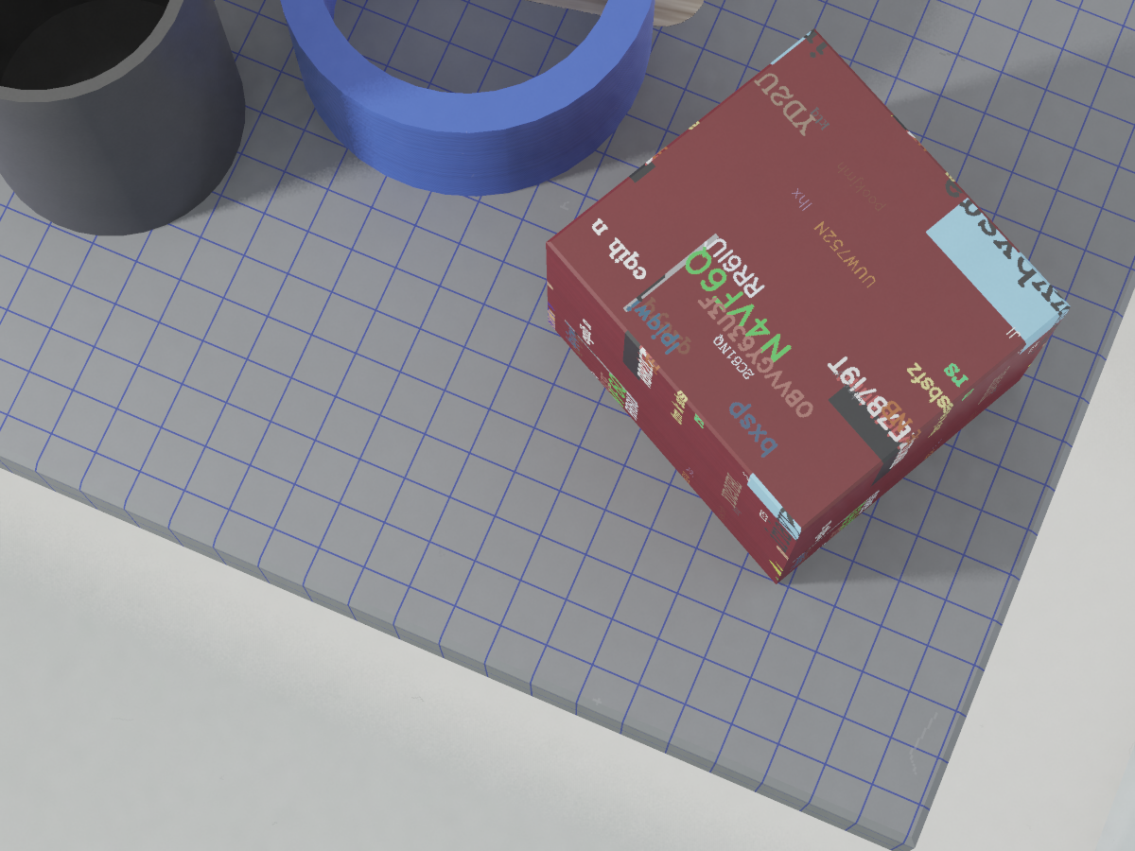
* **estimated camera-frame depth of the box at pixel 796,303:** 58 centimetres.
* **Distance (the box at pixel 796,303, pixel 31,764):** 87 centimetres.
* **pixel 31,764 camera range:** 135 centimetres.
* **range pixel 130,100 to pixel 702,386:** 15 centimetres.
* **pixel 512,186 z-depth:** 65 centimetres.
